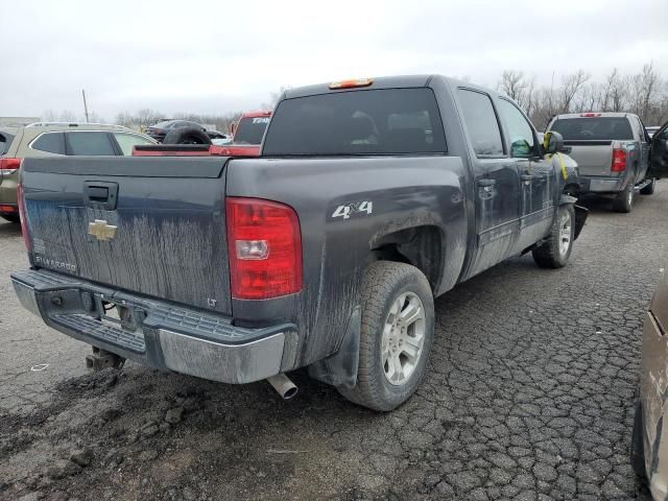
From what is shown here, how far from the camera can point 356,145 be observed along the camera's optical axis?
394 centimetres

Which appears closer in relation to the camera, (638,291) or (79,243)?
(79,243)

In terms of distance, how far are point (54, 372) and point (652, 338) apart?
3.57 meters

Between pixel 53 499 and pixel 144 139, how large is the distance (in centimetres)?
827

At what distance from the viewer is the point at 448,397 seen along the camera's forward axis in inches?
124

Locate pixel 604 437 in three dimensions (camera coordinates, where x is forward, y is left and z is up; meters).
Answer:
(2.72, -1.42, -0.98)

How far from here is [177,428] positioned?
2.85m

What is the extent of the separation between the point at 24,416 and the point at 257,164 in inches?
86.2

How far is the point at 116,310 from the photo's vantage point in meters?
3.04

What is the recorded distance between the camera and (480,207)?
361 centimetres

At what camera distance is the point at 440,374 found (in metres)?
3.47

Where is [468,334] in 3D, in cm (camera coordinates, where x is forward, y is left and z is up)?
(413, -107, -67)

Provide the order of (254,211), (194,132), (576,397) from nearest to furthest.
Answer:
(254,211) → (576,397) → (194,132)

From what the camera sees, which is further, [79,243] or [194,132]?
[194,132]

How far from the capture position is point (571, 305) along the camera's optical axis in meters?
4.82

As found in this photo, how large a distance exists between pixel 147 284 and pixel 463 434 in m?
1.81

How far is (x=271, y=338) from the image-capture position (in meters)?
2.15

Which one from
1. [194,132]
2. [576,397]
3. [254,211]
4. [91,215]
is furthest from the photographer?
[194,132]

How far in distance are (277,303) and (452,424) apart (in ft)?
4.44

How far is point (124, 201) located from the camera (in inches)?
96.3

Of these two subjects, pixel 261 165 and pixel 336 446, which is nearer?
pixel 261 165

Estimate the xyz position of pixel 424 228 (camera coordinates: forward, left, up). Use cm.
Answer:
(318, -55, 14)

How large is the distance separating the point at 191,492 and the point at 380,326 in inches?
46.7
